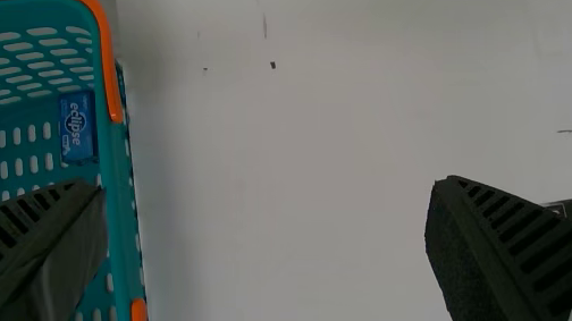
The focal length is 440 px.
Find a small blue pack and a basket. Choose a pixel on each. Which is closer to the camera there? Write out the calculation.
Small blue pack: at (78, 145), depth ≈ 48.5 cm
Basket: at (23, 44), depth ≈ 40.4 cm
Comparison: 40.4 < 48.5
Answer: basket
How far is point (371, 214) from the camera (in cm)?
35.8
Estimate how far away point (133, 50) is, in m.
0.382
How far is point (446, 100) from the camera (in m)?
0.373
